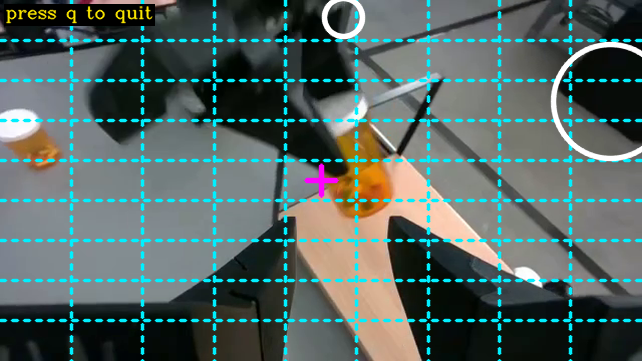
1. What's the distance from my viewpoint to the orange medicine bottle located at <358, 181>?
about 19.1 cm
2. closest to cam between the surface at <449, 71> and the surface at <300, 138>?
the surface at <300, 138>
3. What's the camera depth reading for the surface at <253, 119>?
about 15.6 cm
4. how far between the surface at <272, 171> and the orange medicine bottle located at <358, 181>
about 28.7 cm
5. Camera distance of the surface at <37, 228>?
about 37.2 cm
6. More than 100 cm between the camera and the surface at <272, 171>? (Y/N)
N
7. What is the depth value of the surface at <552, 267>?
about 143.4 cm
